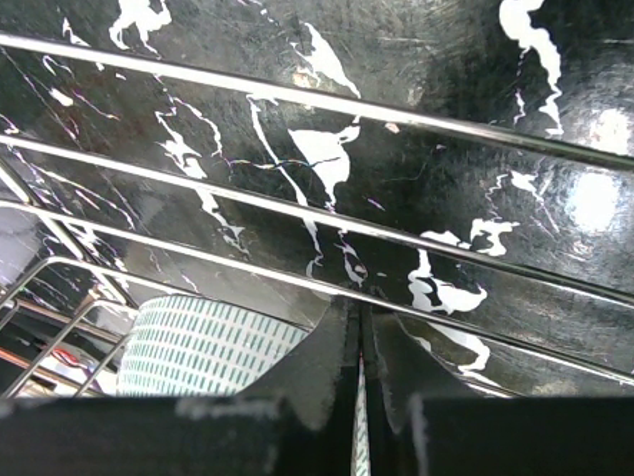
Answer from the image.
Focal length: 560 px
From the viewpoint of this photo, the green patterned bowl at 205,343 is 167 mm away.
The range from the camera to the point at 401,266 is 159 mm.
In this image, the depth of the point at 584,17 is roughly 75 mm.
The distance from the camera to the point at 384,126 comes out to 113 mm.
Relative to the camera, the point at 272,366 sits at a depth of 90 mm.
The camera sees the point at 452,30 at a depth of 87 mm.
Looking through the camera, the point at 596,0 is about 73 mm away.
